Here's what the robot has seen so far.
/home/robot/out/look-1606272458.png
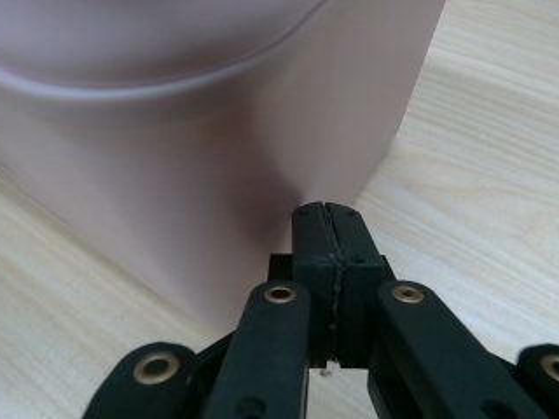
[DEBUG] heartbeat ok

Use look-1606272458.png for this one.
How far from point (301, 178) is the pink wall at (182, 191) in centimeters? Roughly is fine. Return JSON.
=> {"value_cm": 3}
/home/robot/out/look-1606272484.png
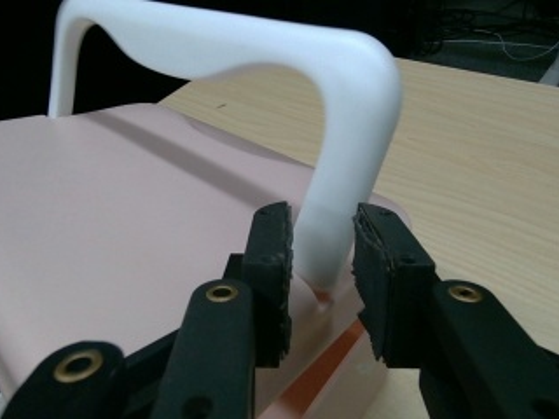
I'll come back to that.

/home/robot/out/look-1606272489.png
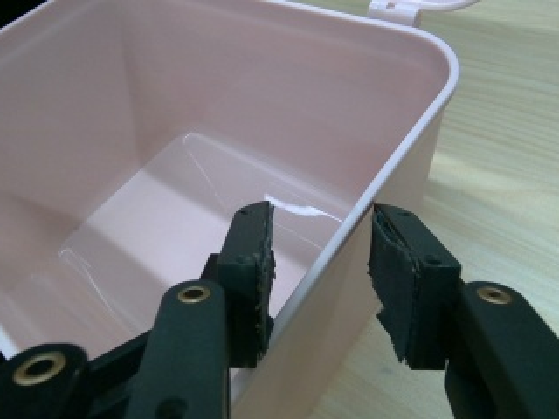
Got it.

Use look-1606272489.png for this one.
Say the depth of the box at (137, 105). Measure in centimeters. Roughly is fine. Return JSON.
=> {"value_cm": 27}
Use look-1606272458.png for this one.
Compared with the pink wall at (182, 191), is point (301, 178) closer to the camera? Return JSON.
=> {"value": false}
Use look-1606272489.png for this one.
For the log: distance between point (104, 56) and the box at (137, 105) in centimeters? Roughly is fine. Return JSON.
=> {"value_cm": 4}
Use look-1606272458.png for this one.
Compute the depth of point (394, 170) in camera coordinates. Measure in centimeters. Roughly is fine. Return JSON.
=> {"value_cm": 20}
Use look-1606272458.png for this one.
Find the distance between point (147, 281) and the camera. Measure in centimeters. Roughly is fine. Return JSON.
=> {"value_cm": 15}
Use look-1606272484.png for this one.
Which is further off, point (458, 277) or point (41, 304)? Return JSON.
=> {"value": "point (458, 277)"}
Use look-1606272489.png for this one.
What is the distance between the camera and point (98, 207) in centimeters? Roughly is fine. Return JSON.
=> {"value_cm": 28}
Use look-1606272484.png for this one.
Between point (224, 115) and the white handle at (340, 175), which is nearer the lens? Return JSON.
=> {"value": "white handle at (340, 175)"}
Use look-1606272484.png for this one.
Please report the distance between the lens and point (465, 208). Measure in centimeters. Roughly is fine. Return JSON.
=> {"value_cm": 35}
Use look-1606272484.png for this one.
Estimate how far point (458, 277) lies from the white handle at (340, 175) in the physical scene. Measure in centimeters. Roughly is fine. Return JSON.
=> {"value_cm": 26}
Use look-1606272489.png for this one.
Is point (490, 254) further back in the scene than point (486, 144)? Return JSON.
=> {"value": false}
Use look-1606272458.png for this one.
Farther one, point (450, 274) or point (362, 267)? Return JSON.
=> {"value": "point (450, 274)"}
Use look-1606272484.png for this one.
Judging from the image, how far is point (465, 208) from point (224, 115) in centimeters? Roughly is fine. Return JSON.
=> {"value_cm": 34}
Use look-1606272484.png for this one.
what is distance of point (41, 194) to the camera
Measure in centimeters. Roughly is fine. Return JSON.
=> {"value_cm": 18}
